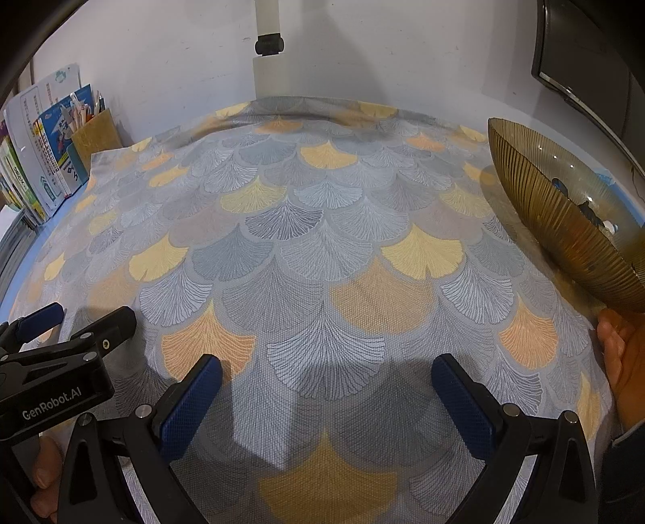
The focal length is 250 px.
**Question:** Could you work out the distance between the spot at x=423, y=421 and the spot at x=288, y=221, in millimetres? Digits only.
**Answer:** 149

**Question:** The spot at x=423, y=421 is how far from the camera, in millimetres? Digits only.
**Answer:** 95

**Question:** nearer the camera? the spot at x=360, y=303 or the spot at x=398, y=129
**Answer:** spot at x=360, y=303

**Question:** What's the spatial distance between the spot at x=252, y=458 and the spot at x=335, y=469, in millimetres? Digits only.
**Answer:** 36

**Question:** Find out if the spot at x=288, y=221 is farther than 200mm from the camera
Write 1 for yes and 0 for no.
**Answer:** 0

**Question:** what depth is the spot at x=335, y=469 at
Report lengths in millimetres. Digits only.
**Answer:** 84

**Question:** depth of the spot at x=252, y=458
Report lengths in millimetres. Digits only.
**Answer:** 86

